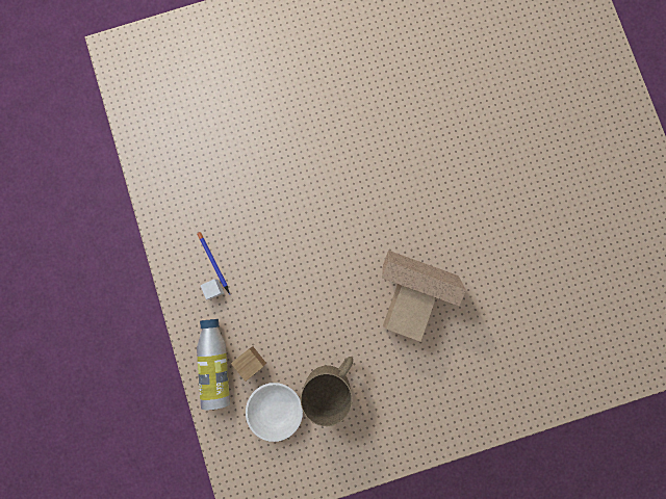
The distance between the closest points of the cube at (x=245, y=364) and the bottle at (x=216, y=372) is 1 cm.
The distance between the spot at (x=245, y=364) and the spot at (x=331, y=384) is 15 cm.
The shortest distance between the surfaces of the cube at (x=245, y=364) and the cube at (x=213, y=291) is 10 cm.
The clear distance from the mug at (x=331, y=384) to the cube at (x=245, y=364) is 7 cm.
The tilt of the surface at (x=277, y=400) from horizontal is 0°.
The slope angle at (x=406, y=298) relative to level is 0°.
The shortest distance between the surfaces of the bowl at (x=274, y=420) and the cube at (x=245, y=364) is 2 cm.
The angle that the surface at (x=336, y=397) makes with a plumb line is 90°.
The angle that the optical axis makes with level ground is 85°.
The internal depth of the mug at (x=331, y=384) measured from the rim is 9 cm.
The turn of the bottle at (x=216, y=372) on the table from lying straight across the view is 84°.
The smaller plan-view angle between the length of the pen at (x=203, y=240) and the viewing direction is 25°.
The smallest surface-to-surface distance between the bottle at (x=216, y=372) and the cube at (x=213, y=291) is 3 cm.
